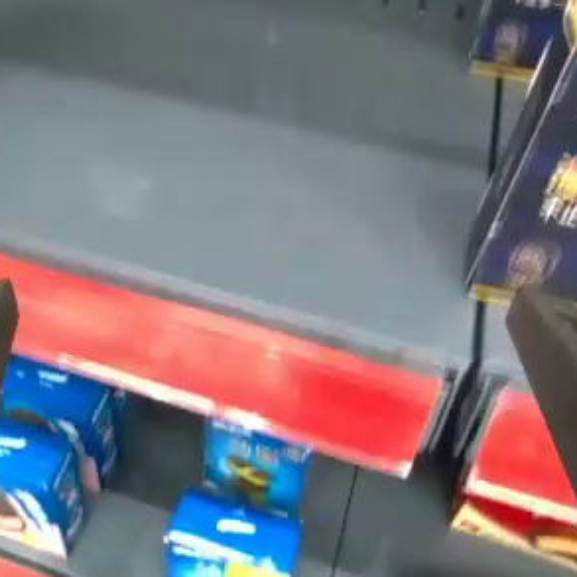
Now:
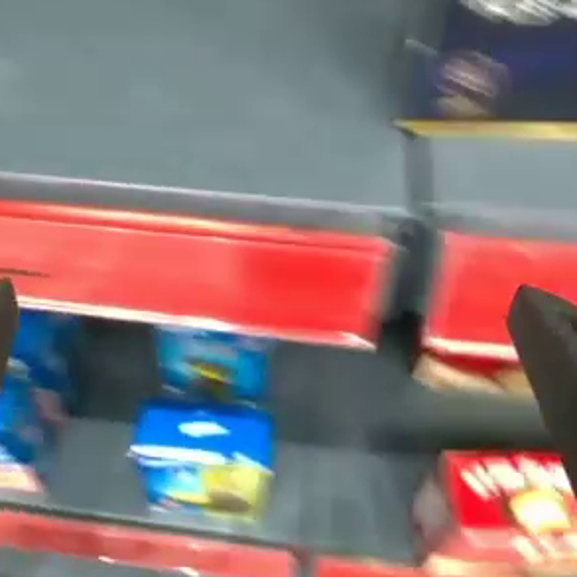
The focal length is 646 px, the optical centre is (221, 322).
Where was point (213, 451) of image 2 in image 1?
[241, 552]
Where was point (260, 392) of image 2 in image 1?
[294, 505]
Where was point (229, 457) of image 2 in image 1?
[255, 560]
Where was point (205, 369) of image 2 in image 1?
[246, 471]
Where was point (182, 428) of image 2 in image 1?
[215, 522]
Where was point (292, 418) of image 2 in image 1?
[321, 536]
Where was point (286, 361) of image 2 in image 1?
[325, 480]
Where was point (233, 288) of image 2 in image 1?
[295, 398]
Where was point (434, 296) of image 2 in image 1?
[474, 439]
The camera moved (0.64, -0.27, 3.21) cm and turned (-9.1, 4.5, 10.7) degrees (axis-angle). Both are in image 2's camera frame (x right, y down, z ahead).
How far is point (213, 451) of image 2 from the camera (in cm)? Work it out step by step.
In image 1: (241, 552)
Lens distortion: small
Corrected for the turn = (241, 552) rotated by (9.1, -4.5, -10.7) degrees = (222, 439)
Parallax in y = 439 − 451 = -12 px
Pixels from centre = 439 − 322 = 117 px
Depth = (focal length × move down − pixels from centre × move ahead) / parallax = (646 × (-0.27) − 117 × 3.21) / (-12) = (-174.42 − 375.57) / (-12) = -549.99 / (-12) = 45.8 cm
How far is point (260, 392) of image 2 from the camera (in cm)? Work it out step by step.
In image 1: (294, 505)
Lens distortion: small
Corrected for the turn = (294, 505) rotated by (9.1, -4.5, -10.7) degrees = (264, 386)
Parallax in y = 386 − 392 = -6 px, too small to triangulate
Depth ≈ 57.2 cm
